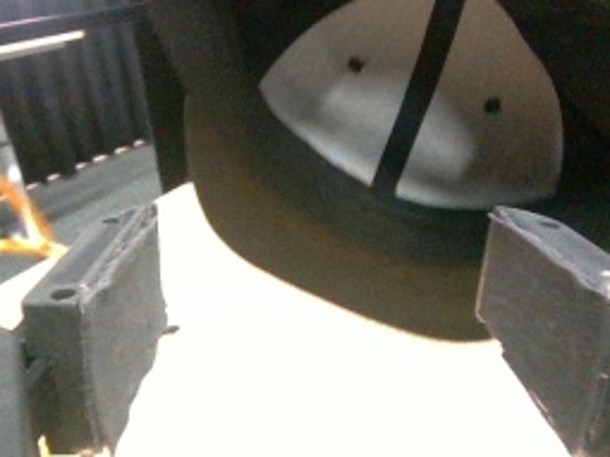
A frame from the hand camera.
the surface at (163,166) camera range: 1.66 m
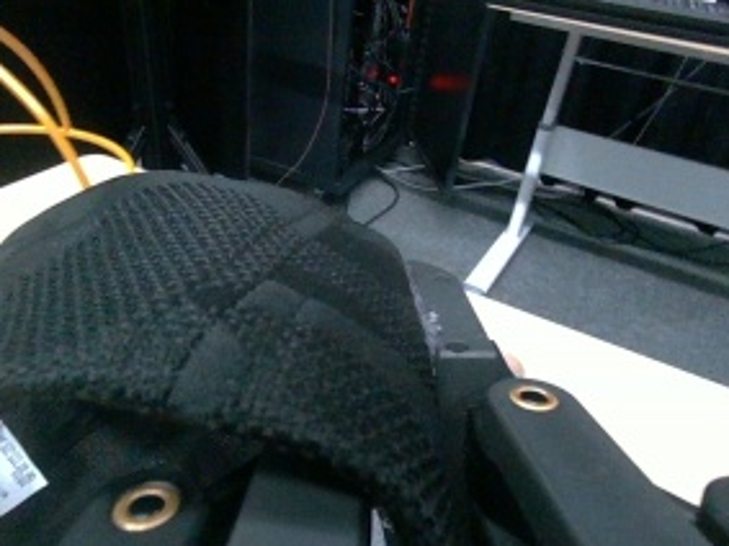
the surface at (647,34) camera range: 0.94 m
